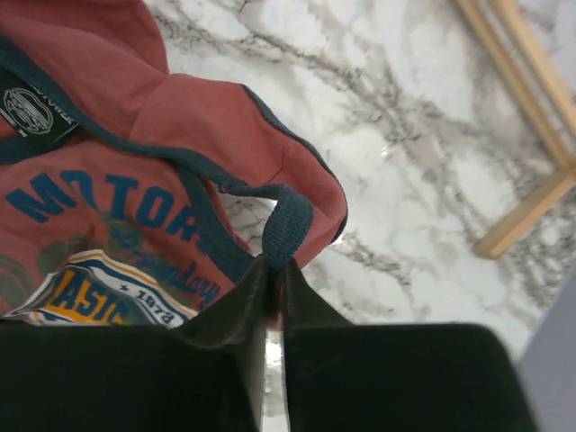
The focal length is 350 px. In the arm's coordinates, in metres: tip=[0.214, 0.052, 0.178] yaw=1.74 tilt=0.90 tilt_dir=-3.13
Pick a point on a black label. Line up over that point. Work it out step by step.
Black label: pixel (32, 114)
Going straight down, the gripper lands at: (276, 264)
Error right in the image ≈ -0.127 m
Error up in the image ≈ 0.081 m
Image right, in the arm's axes = (cos(yaw), sin(yaw)) = (cos(1.74), sin(1.74)) = (-0.168, 0.986)
Image up, in the arm's axes = (-sin(yaw), cos(yaw)) = (-0.986, -0.168)
Move = error right × image right + error up × image up = -0.127 × (-0.168, 0.986) + 0.081 × (-0.986, -0.168) = (-0.059, -0.139) m
Goal = tip + move = (0.214, 0.052) + (-0.059, -0.139) = (0.155, -0.087) m
Length of the move = √((-0.059)² + (-0.139)²) = 0.151 m
Lined up before the move (within 0.02 m)? 0.151 ≥ 0.02, so no
